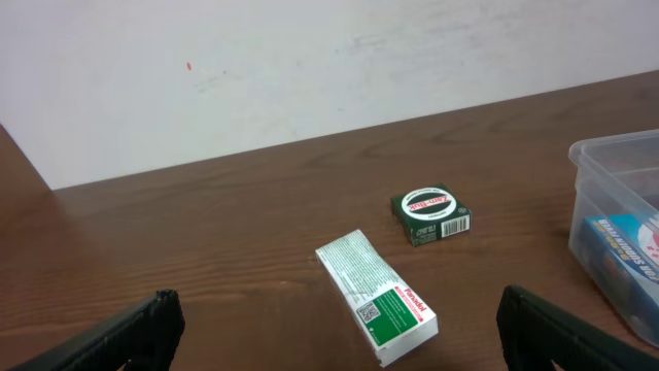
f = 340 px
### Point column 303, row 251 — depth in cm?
about 36.5 cm

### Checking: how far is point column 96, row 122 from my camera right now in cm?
about 58.5 cm

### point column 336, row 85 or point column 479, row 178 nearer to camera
point column 479, row 178

